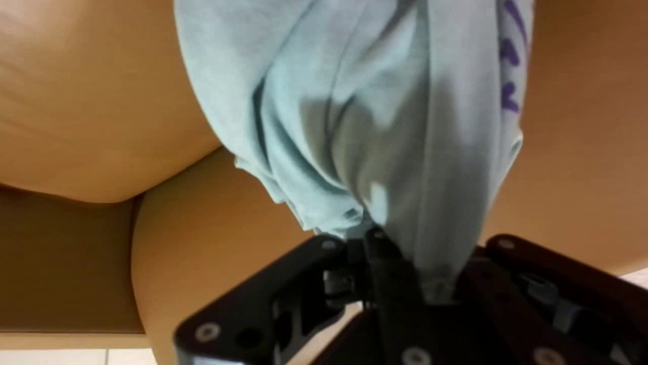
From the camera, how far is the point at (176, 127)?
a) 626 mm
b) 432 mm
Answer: a) 626 mm
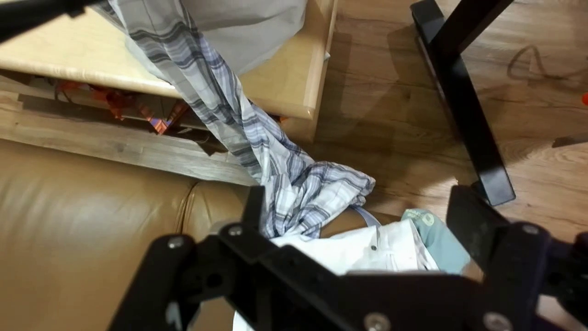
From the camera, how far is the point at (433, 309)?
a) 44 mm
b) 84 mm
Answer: b) 84 mm
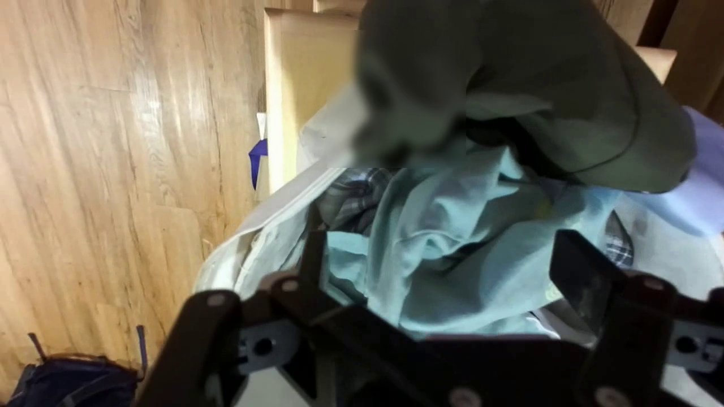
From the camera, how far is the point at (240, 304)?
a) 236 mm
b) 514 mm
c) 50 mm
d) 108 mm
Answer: d) 108 mm
